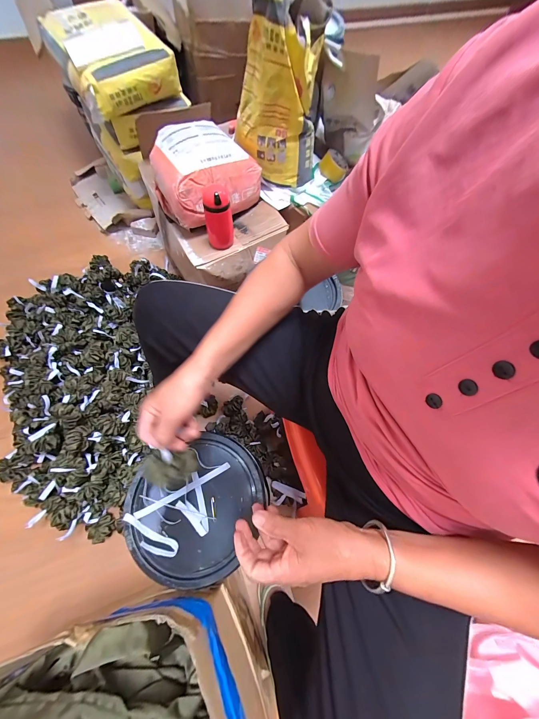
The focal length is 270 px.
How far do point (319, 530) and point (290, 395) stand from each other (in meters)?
0.205

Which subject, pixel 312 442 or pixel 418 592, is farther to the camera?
pixel 312 442

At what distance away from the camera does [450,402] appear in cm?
21.0

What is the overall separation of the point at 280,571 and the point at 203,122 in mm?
987

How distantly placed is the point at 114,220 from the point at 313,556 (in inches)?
51.19

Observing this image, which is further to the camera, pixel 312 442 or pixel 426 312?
pixel 312 442

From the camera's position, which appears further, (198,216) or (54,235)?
(54,235)

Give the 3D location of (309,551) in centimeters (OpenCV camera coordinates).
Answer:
(3.9, 18.7, 26.2)

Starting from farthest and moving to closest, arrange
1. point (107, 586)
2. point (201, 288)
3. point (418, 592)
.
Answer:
point (107, 586), point (201, 288), point (418, 592)

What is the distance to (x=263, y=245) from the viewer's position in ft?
2.582

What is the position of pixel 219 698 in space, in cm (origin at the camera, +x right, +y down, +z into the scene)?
(-6.6, 44.5, 35.3)

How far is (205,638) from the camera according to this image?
36.9 cm

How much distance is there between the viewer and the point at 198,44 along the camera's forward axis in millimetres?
883

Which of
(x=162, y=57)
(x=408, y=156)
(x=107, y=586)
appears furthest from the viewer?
(x=162, y=57)

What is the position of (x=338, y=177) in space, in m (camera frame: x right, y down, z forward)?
(0.227, -0.595, 0.880)

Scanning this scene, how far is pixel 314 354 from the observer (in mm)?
442

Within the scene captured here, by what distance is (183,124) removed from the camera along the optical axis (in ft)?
2.303

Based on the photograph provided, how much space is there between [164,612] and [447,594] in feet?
1.190

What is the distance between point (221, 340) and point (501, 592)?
0.376 meters

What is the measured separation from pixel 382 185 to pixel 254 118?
2.297 feet

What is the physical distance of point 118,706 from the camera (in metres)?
0.324

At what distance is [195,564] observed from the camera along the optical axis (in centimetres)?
47.4

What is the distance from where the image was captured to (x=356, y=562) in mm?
258
